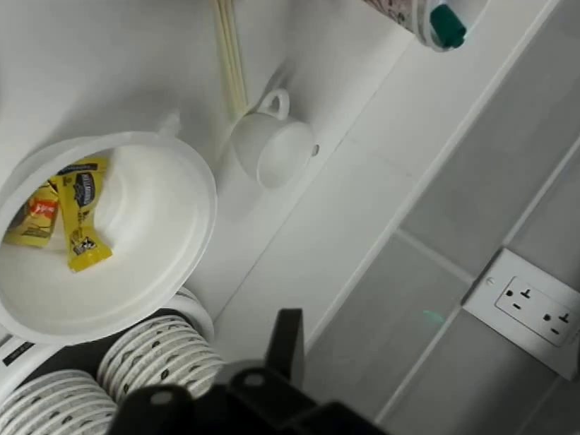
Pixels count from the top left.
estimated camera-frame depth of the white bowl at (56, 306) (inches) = 13.8
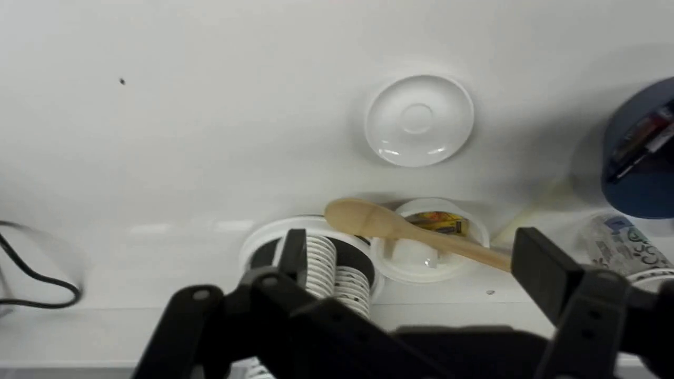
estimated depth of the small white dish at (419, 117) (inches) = 17.3
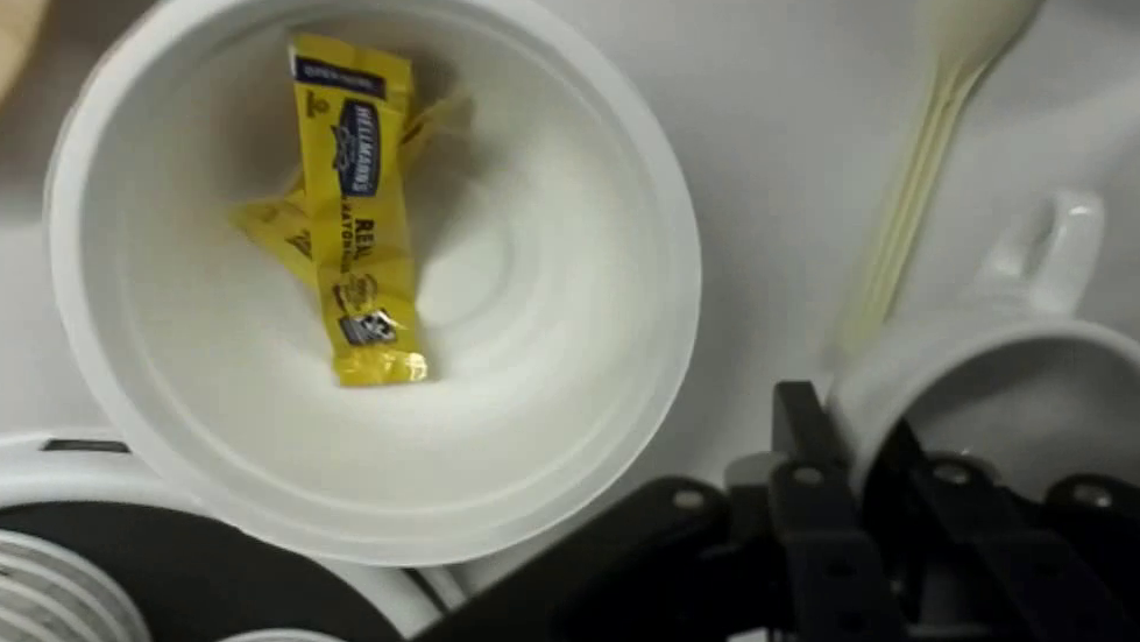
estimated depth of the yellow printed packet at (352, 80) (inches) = 8.2
